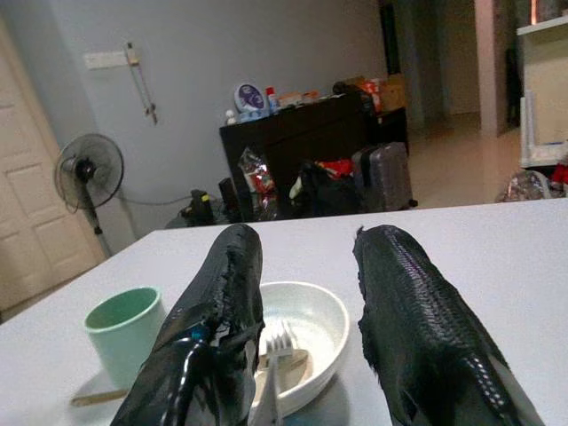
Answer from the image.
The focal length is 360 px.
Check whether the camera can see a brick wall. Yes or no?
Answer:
No
